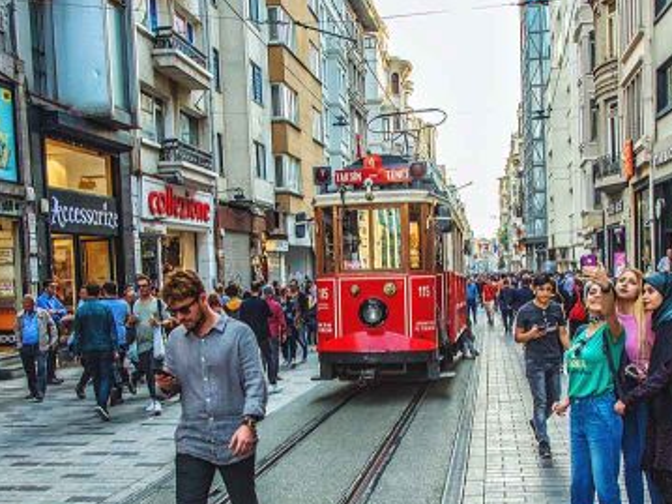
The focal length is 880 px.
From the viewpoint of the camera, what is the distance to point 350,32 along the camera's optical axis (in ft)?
197

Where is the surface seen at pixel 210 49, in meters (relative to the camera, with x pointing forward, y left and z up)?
(31.71, 4.38, 7.06)

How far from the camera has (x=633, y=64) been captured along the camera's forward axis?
31.8 metres

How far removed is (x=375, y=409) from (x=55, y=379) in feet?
24.6

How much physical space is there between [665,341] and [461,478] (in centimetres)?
324

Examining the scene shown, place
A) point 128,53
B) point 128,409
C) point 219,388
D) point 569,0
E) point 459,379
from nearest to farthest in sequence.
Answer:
point 219,388 → point 128,409 → point 459,379 → point 128,53 → point 569,0

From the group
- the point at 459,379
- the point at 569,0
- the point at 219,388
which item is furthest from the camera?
the point at 569,0

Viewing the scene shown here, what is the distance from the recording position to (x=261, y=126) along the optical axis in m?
35.7

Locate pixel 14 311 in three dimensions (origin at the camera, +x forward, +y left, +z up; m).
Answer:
(18.29, 6.58, -1.24)

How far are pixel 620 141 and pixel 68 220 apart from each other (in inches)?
909

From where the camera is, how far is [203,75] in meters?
28.5

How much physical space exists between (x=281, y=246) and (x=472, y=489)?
30513 millimetres

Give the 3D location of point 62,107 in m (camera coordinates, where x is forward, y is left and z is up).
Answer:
(20.57, 6.19, 3.25)

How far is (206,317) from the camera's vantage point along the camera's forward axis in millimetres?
4929

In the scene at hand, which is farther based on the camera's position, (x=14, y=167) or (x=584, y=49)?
(x=584, y=49)

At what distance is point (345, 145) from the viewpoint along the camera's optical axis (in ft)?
173

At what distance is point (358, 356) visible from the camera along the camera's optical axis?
45.8 ft

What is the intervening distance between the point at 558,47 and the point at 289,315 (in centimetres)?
4766

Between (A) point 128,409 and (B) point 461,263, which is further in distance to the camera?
(B) point 461,263

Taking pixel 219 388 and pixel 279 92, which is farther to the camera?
pixel 279 92

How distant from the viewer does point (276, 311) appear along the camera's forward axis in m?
17.5

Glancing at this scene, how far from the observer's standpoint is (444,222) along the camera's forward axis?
14.7 meters

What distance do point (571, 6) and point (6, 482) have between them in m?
50.8
